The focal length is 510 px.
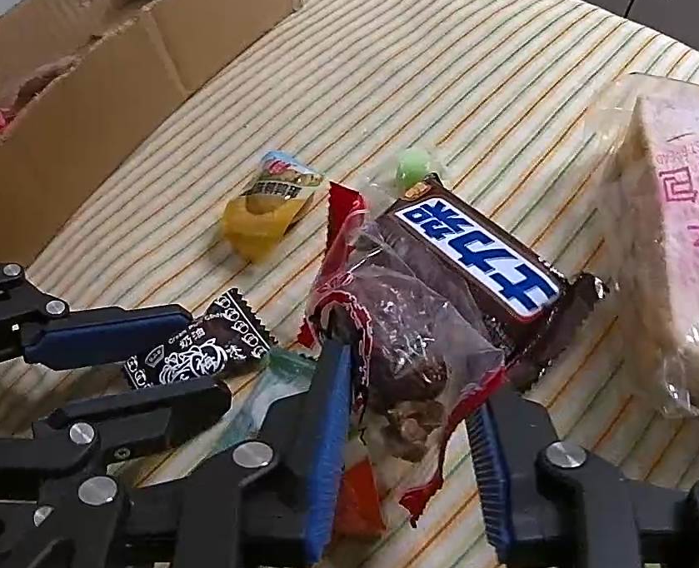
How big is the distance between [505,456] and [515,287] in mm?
68

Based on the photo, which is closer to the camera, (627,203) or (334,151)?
(627,203)

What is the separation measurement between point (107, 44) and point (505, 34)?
0.613 feet

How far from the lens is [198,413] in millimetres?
150

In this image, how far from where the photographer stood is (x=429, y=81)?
217 mm

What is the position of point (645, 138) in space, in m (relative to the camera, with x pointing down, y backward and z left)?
(-0.045, -0.139, -0.094)

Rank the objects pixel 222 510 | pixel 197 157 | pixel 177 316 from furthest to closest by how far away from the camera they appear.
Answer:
pixel 197 157, pixel 177 316, pixel 222 510

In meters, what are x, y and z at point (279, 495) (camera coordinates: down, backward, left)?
(0.034, -0.078, 0.012)

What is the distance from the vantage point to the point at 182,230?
0.205m

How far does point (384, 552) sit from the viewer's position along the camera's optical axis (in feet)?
0.426

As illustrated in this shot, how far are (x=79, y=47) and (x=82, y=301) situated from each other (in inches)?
9.23

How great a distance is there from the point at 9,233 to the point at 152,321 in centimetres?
10.1

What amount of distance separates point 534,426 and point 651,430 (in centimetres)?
6.8

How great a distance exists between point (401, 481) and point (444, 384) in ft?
0.098

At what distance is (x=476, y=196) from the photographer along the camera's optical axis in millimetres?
181

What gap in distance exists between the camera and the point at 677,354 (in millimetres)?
108

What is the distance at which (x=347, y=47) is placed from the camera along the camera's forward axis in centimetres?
24.5

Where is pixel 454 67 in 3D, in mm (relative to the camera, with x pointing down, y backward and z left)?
(-99, -217, -47)

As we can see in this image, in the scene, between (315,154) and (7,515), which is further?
(315,154)

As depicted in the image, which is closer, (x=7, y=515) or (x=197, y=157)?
(x=7, y=515)

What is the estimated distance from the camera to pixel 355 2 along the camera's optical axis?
10.54 inches

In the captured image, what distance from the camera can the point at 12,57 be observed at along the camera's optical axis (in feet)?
0.924

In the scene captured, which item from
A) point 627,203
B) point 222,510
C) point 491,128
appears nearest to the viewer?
point 222,510
